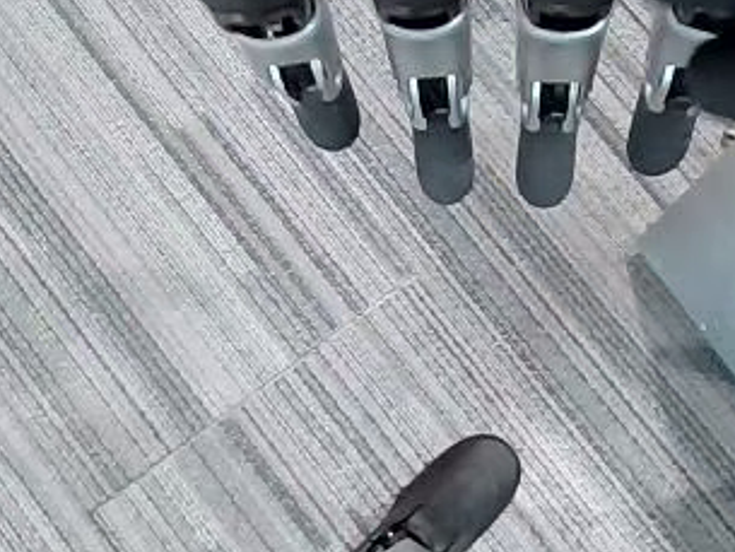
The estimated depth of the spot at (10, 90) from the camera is 67 cm.
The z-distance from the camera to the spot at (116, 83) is 67 cm.
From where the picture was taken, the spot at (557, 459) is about 59 cm away.
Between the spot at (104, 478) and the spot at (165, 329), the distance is 12 cm.
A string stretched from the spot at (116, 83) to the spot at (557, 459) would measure 47 cm.
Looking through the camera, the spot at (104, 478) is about 60 cm away.
